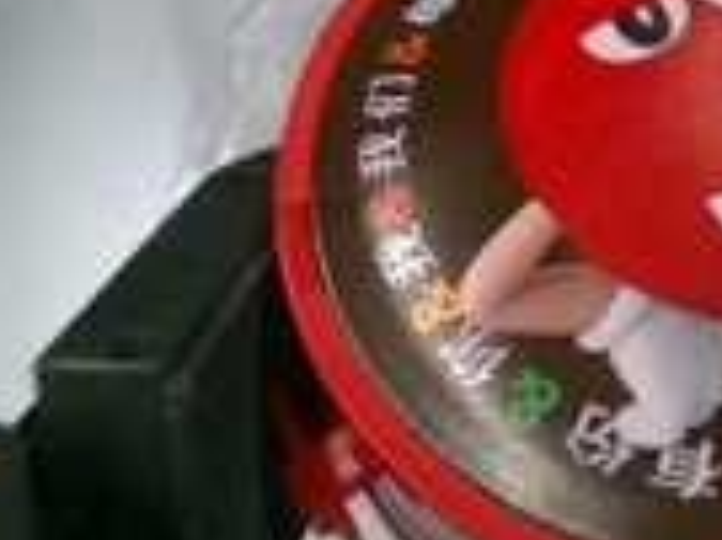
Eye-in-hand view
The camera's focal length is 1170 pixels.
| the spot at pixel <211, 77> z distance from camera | 14.4 inches |
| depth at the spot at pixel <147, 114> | 14.4 inches |
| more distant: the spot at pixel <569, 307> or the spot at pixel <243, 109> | the spot at pixel <243, 109> |
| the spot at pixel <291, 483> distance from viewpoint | 3.1 inches |
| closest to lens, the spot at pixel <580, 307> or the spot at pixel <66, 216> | the spot at pixel <580, 307> |
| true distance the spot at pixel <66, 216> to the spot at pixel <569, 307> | 12.0 inches |
